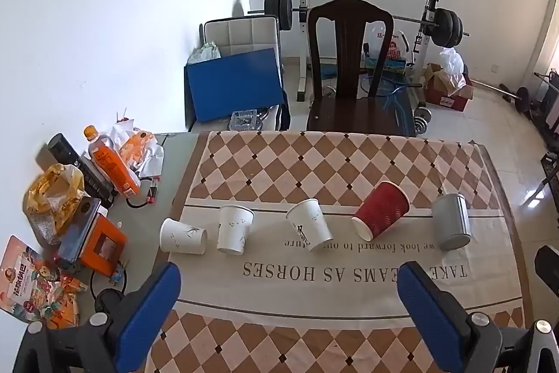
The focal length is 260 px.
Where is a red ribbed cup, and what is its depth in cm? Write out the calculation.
Position in the image: (386, 203)
Edge pixels: (367, 196), (391, 225)
Size in pixels = √((391 − 367)² + (225 − 196)²) = 38 px
Actual size ≈ 7.7 cm
Distance = focal length × actual size / size in pixels = 260 × 7.7 / 38 = 52.7 cm
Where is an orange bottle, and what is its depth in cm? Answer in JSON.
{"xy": [107, 159], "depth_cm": 51.7}
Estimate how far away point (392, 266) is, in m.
0.50
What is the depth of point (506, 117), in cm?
191.0
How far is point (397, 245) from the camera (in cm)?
53.0
